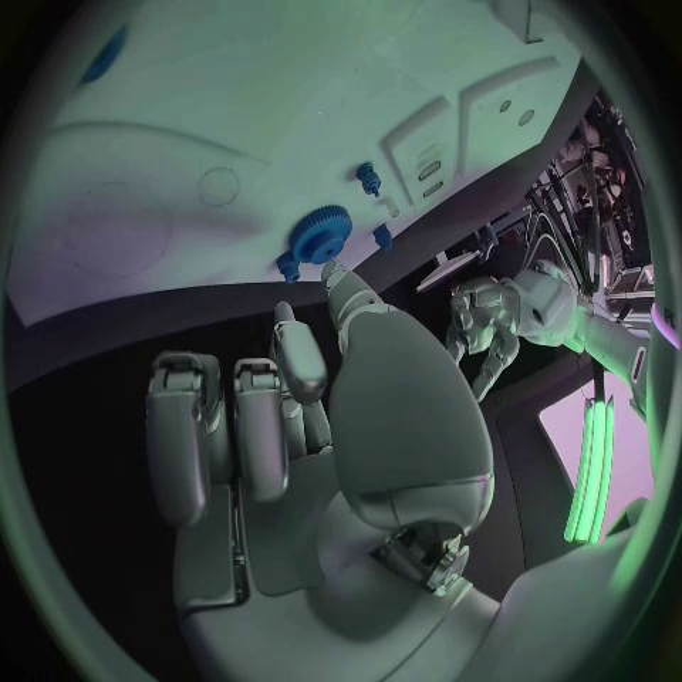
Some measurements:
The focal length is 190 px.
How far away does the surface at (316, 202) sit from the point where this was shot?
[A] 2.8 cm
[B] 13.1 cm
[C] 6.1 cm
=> B
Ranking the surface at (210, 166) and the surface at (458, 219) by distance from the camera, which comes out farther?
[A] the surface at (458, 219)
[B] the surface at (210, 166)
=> A
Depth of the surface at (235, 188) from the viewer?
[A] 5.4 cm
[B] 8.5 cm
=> B
